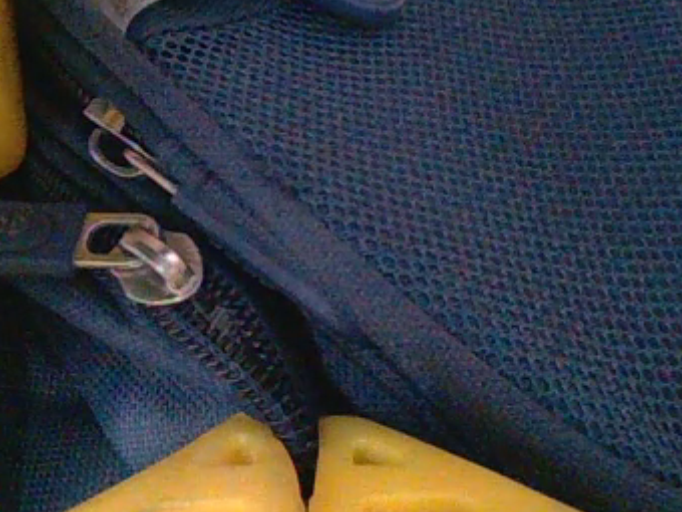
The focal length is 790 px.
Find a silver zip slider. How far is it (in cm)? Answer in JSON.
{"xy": [155, 262], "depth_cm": 8.8}
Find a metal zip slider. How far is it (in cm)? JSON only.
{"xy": [111, 121], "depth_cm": 9.7}
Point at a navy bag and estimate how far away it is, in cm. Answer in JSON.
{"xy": [542, 141], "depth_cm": 11.7}
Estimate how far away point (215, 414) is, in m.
0.095
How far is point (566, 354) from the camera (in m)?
0.096
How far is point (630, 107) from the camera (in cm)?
12.6
